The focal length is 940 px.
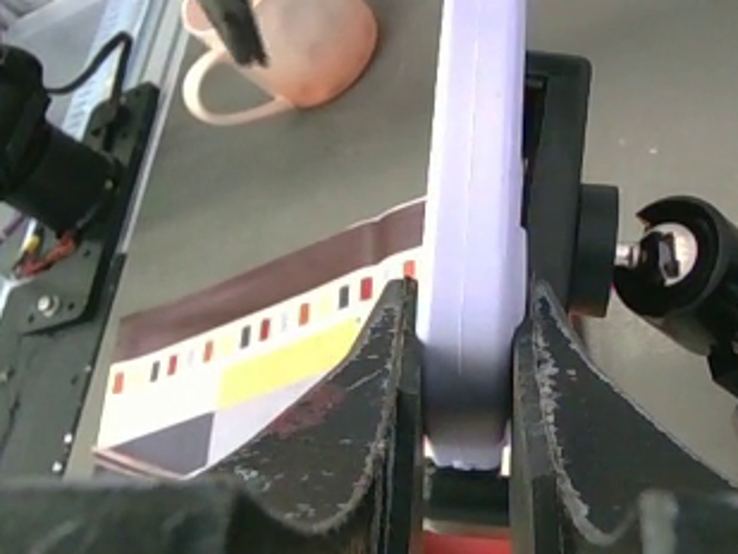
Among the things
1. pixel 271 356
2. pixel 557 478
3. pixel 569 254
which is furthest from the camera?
pixel 271 356

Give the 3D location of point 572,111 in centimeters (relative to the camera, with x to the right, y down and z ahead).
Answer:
(4.0, -3.2, 17.8)

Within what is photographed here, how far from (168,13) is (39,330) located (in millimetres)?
284

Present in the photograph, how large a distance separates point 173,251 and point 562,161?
478mm

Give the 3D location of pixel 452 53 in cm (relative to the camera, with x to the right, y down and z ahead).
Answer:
(1.2, -3.2, 13.2)

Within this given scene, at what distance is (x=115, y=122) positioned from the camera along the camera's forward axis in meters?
0.731

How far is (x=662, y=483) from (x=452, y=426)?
2.2 cm

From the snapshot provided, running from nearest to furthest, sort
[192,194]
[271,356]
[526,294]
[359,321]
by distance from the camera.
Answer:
1. [526,294]
2. [359,321]
3. [271,356]
4. [192,194]

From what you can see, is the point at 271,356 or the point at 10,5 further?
the point at 10,5

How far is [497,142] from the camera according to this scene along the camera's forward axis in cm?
12.5

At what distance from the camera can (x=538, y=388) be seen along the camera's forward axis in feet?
0.326

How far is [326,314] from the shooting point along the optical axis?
0.505m

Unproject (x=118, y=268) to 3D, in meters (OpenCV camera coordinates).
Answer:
(-0.165, -0.007, 0.655)

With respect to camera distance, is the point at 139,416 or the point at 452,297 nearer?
the point at 452,297

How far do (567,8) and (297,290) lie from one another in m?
0.214

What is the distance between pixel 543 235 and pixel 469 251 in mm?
52

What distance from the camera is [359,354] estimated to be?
0.367 feet

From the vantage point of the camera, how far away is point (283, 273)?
542 mm

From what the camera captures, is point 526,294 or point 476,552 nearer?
point 476,552

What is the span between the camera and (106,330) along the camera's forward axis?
2.061 feet

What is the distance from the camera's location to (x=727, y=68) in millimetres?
409

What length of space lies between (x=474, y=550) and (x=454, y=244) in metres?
0.038

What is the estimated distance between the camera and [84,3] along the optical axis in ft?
2.938
